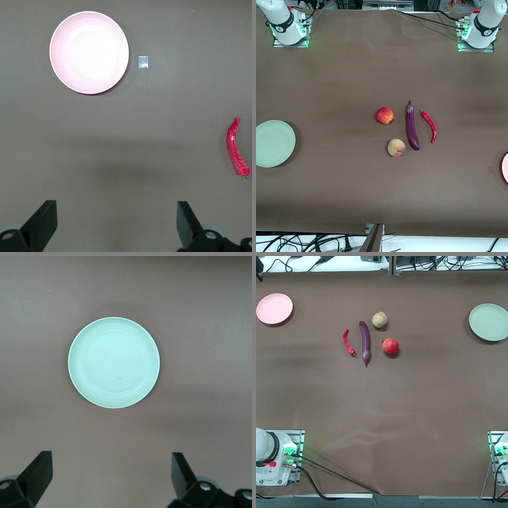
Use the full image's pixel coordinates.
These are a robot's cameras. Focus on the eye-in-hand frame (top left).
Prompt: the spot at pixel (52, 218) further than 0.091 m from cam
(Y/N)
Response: Y

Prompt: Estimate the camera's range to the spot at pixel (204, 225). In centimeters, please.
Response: 57.7 cm

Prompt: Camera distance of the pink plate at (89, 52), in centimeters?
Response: 52.3 cm

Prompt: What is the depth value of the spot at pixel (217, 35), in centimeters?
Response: 50.6 cm

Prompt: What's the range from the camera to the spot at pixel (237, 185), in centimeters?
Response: 55.8 cm

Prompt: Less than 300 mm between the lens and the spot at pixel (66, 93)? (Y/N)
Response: N

